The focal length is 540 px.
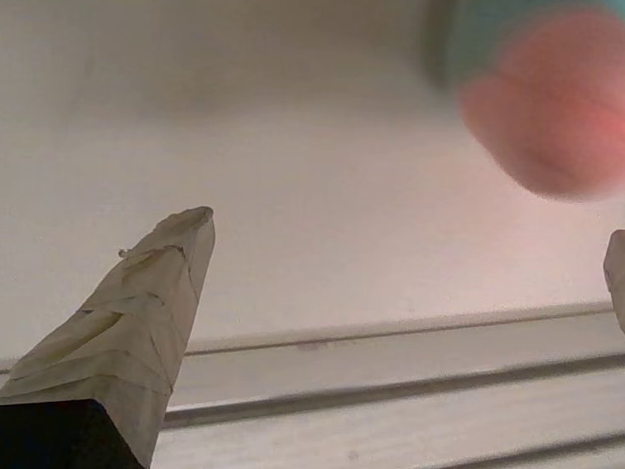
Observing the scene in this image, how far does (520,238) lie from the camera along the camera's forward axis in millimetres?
252

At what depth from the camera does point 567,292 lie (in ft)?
0.866

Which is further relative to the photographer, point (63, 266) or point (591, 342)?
point (591, 342)

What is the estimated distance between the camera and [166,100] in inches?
8.44

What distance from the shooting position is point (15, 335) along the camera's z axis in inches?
8.43

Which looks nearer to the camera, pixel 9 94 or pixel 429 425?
pixel 9 94

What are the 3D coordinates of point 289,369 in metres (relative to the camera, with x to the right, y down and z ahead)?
(-0.010, 0.061, 0.241)

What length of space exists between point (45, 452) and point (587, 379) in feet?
0.880

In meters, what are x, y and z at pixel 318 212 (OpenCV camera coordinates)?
(0.003, -0.009, 0.231)

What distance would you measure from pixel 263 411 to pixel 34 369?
159 millimetres

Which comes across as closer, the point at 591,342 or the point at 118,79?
the point at 118,79

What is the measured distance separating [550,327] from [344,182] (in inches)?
5.25

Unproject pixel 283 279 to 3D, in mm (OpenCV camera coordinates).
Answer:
(-12, 19, 233)

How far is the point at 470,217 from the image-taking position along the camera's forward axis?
246 mm

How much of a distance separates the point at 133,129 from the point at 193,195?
3.3 cm

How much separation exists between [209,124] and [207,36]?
33 millimetres

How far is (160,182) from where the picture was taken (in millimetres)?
217

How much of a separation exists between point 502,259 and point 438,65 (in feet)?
0.311

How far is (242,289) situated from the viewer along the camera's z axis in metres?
0.230

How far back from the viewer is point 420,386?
0.835ft

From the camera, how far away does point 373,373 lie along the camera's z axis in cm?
24.9
